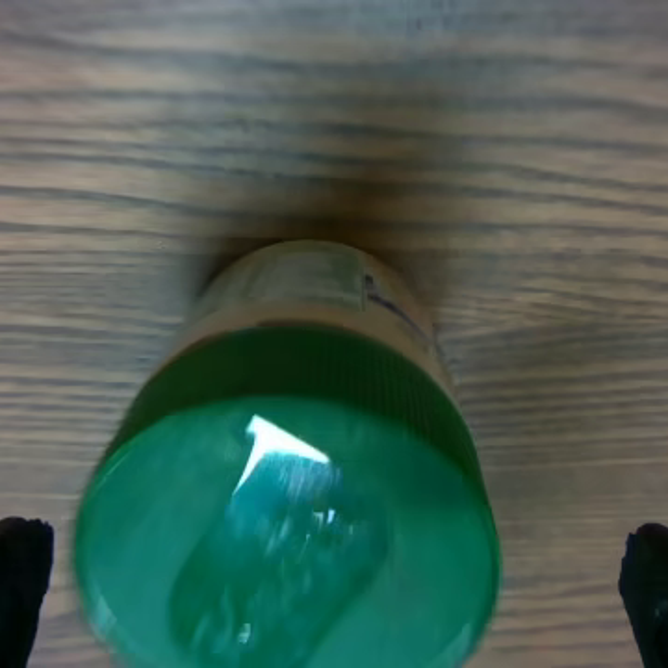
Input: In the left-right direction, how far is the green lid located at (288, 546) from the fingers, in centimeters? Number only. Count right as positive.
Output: -0.7
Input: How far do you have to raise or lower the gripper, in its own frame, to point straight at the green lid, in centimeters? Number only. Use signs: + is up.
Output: +0.7
